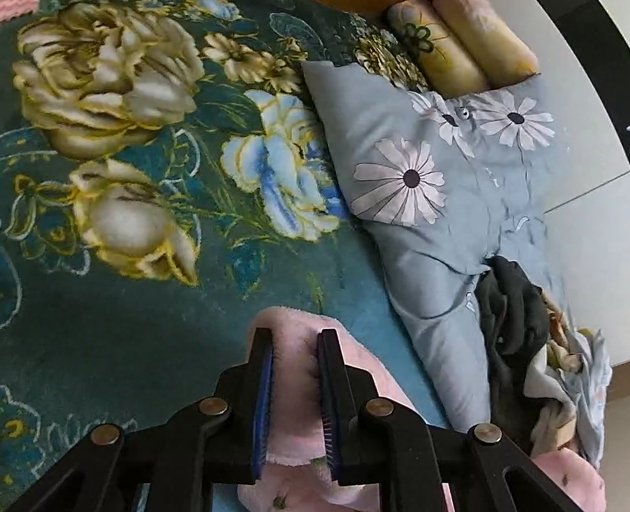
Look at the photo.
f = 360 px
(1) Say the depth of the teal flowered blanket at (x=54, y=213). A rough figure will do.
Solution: 0.21 m
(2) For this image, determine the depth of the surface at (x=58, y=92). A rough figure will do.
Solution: 0.23 m
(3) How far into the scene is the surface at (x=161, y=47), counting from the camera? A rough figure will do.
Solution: 0.32 m
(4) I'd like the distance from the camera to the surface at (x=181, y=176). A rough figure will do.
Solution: 0.30 m
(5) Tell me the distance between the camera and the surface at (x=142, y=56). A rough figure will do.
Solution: 0.30 m
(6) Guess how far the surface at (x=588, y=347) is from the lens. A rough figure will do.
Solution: 0.50 m
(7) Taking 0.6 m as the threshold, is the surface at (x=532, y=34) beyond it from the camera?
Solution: yes
